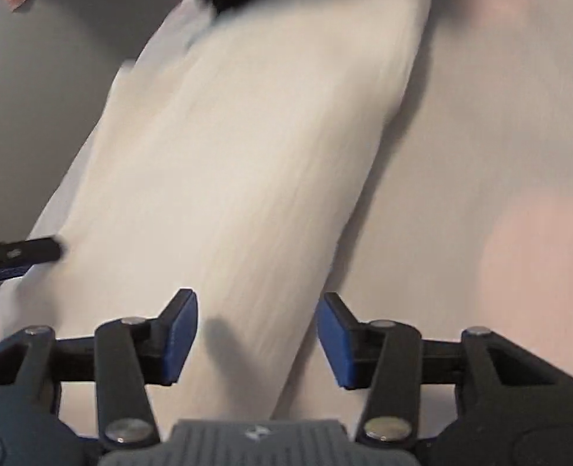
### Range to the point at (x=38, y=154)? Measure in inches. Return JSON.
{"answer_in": 43.3}

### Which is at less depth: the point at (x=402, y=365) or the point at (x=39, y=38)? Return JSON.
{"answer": "point at (x=402, y=365)"}

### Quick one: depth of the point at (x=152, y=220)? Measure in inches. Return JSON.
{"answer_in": 9.4}

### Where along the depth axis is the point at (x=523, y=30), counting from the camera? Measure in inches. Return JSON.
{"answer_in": 7.8}

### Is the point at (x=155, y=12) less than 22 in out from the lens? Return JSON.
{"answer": false}

